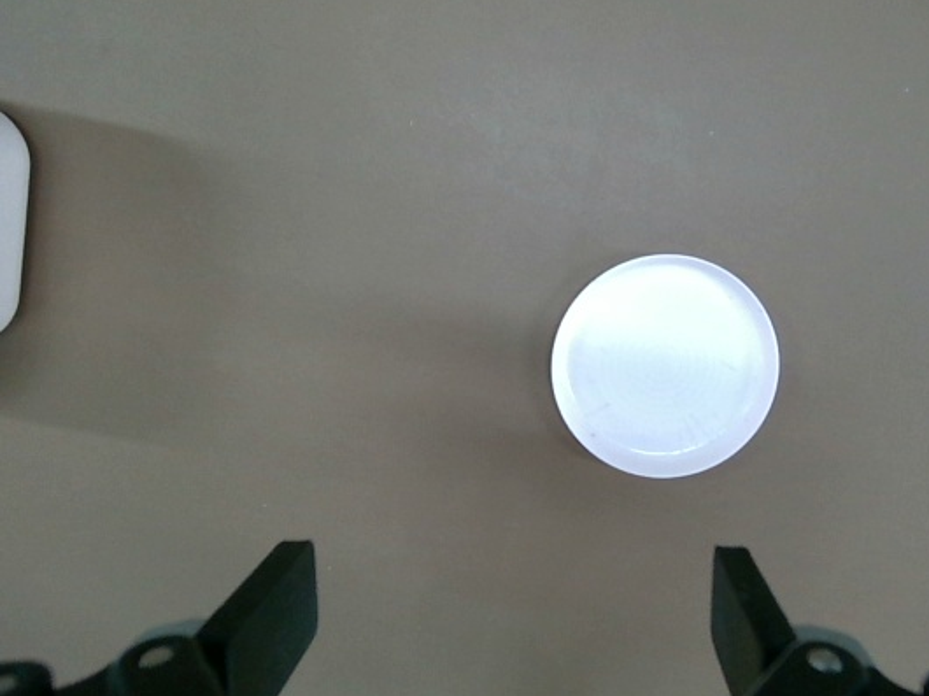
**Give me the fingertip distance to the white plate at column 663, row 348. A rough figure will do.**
16 inches

